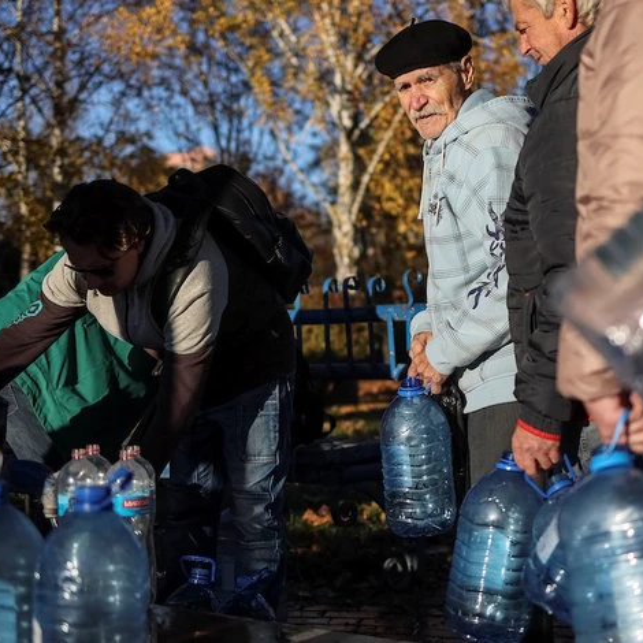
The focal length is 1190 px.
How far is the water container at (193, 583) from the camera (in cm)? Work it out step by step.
Edge pixels: (192, 555), (192, 609)
Real size ≈ 17.8 cm
Size in pixels = 609 − 555 = 54 px
Depth = focal length × real size ÷ size in pixels = 1190 × 17.8 ÷ 54 = 392.3 cm
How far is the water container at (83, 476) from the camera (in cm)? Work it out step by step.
Edge pixels: (97, 445), (58, 521)
Real size ≈ 25.7 cm
Size in pixels = √((97 − 58)² + (521 − 445)²) = 85 px
Depth = focal length × real size ÷ size in pixels = 1190 × 25.7 ÷ 85 = 359.8 cm
